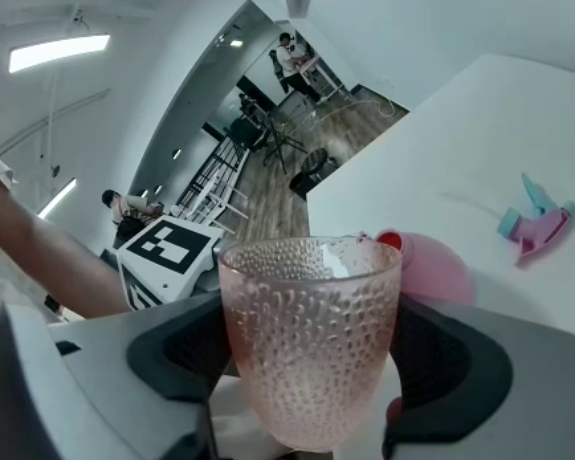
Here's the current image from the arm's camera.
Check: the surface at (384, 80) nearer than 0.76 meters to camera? nope
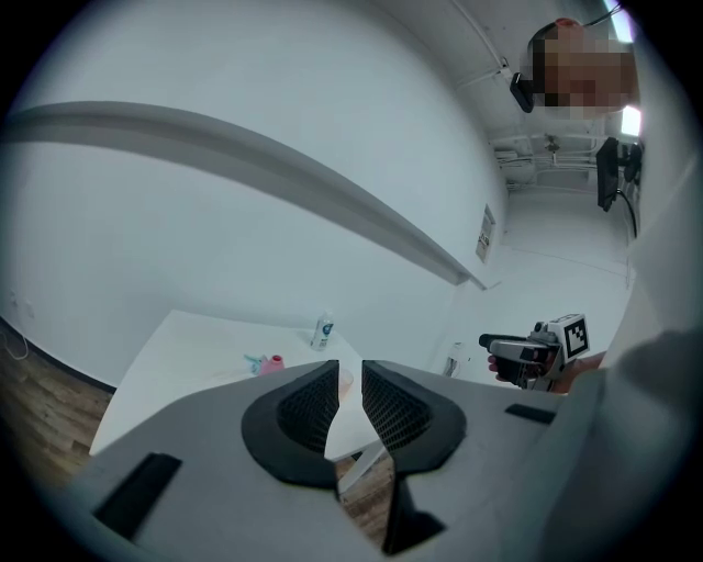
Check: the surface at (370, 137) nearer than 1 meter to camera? yep
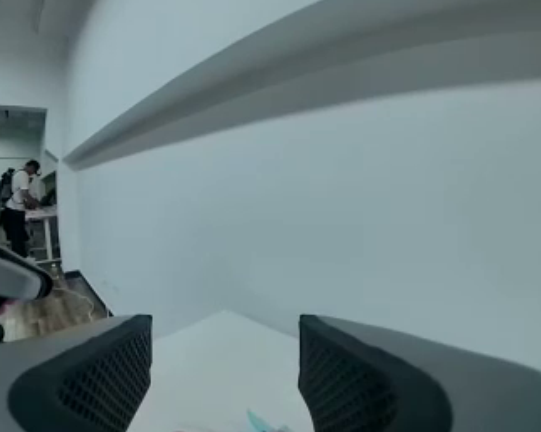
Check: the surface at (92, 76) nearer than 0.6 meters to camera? nope
